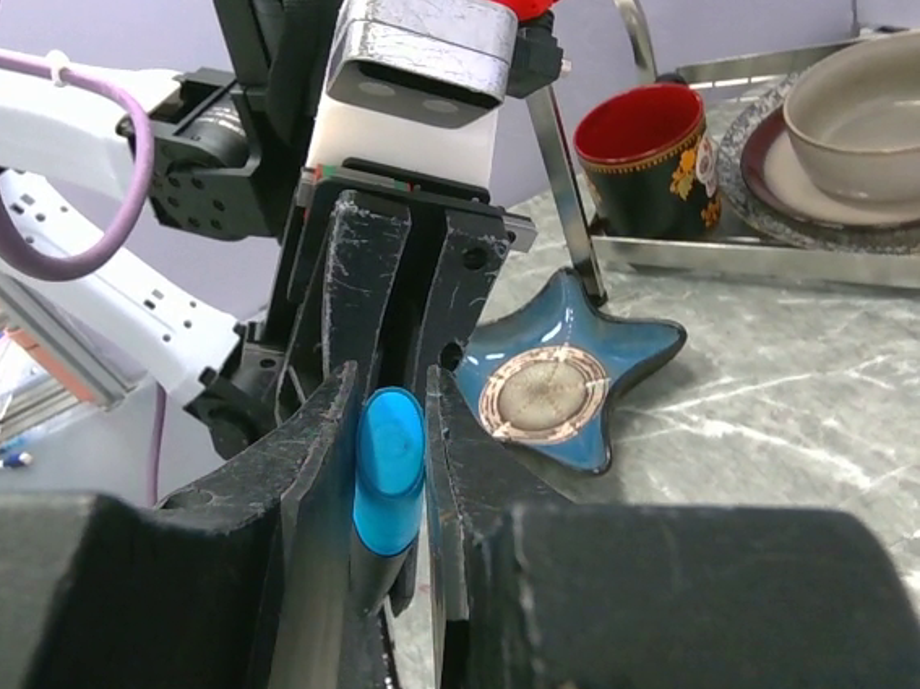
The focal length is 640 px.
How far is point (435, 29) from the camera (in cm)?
15.1
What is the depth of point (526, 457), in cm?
48.9
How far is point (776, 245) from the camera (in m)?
0.501
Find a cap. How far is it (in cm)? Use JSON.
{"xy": [388, 472], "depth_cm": 12.8}
